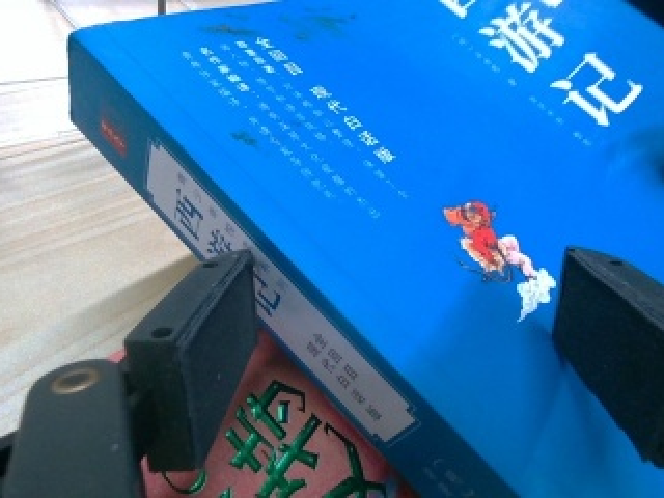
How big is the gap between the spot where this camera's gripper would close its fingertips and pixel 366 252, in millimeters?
27

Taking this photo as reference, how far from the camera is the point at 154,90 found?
11.0 centimetres

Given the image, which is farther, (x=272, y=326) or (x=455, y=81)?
(x=455, y=81)

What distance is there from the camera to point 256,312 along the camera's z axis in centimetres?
9.5

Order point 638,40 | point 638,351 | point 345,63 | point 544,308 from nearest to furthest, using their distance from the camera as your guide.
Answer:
point 638,351
point 544,308
point 345,63
point 638,40

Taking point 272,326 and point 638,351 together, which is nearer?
point 638,351

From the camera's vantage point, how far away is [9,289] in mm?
172

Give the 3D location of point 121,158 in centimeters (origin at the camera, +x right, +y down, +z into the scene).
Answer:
(-5.3, -2.3, 11.7)

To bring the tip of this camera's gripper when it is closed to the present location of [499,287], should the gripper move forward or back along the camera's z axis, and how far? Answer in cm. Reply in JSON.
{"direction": "back", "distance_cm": 2.0}

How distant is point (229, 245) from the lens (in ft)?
0.305

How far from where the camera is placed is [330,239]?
8.8cm

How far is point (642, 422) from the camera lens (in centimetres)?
6.6

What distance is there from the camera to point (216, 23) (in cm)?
13.1

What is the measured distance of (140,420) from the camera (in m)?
0.063

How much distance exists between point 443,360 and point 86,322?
14.5 cm

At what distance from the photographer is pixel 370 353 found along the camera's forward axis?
3.09 inches

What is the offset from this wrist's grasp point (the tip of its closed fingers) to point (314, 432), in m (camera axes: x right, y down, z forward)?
(-0.022, 0.040, 0.004)

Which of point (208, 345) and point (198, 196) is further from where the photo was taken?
point (198, 196)

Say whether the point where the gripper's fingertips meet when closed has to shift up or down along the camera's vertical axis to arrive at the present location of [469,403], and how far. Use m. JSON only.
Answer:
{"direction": "down", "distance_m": 0.019}

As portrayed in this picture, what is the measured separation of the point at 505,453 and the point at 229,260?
0.193 ft

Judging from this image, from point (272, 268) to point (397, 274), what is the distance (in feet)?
0.079

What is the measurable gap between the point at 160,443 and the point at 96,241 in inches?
5.83

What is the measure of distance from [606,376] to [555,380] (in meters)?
0.011

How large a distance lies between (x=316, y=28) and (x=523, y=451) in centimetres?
13.1

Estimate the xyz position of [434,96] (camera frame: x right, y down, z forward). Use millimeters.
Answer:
(30, -45, 131)

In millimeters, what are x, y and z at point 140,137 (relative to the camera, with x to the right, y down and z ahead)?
(-46, -27, 112)

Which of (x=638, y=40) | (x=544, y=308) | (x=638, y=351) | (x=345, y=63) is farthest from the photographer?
(x=638, y=40)
